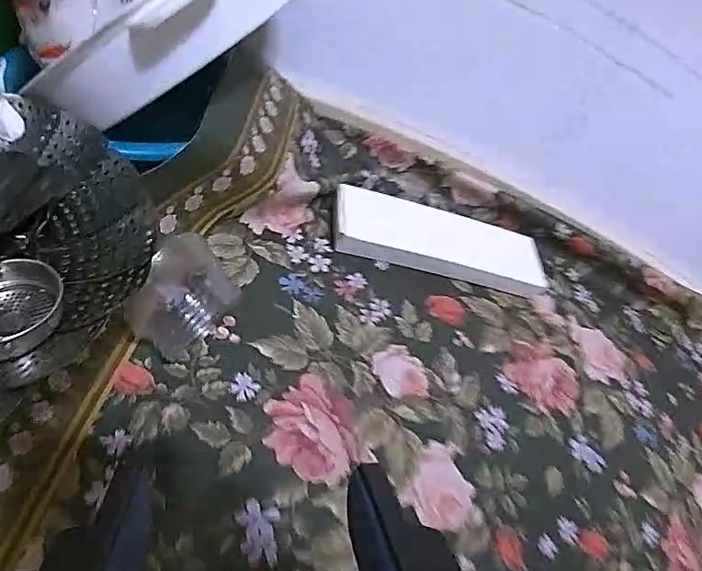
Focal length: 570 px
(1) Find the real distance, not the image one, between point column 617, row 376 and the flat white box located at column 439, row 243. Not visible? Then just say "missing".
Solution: Around 7.1 in.
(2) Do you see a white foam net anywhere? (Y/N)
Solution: N.
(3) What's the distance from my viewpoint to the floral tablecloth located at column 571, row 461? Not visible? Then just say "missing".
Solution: Around 13.0 in.
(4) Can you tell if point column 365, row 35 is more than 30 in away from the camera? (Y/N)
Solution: N.
